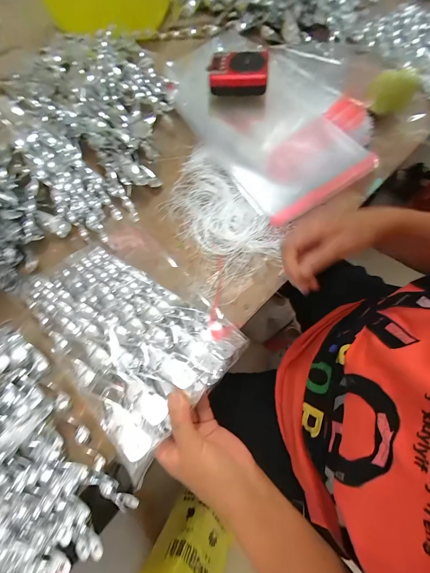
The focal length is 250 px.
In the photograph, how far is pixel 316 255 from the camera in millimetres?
276

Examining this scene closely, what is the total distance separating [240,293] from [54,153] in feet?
1.395

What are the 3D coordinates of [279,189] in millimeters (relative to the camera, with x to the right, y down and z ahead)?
(118, -179, 453)

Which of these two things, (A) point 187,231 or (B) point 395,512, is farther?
(A) point 187,231

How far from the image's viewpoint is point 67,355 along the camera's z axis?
11.72 inches

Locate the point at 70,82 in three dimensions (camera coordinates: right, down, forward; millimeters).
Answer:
(-350, -496, 596)

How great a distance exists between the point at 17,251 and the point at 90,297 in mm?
182

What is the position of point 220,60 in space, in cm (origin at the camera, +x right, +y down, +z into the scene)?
(1.2, -47.5, 51.3)

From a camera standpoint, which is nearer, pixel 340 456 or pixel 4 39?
pixel 340 456

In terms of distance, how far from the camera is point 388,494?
0.189 meters

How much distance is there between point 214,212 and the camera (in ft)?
1.424

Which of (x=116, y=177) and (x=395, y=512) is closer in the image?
(x=395, y=512)

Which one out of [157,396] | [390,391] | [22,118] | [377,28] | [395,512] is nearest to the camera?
[395,512]

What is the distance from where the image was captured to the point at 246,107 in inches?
20.87

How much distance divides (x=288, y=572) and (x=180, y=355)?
196 mm

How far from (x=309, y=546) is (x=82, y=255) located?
0.437 meters

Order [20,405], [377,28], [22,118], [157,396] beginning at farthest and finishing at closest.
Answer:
[377,28]
[22,118]
[20,405]
[157,396]

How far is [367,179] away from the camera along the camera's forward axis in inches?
17.13

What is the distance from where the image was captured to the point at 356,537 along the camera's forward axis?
0.648 ft

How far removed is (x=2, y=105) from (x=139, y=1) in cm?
63.7

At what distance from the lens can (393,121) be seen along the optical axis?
48.9 centimetres

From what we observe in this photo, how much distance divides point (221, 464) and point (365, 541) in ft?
0.393

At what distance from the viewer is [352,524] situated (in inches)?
8.07
